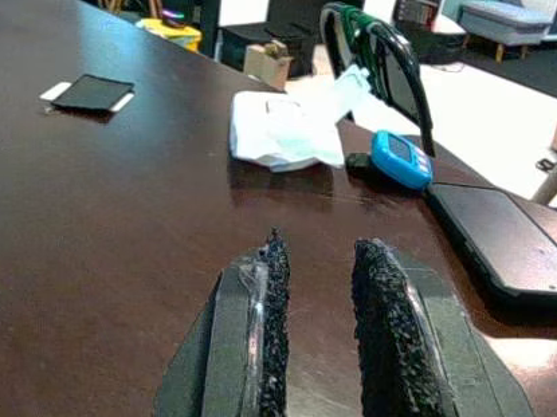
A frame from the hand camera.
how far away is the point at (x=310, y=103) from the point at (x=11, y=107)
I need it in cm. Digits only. 28.4
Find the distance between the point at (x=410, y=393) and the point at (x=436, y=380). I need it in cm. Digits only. 0.4
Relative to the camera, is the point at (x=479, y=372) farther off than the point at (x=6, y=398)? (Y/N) N.
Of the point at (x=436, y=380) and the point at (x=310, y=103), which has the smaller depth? point at (x=436, y=380)
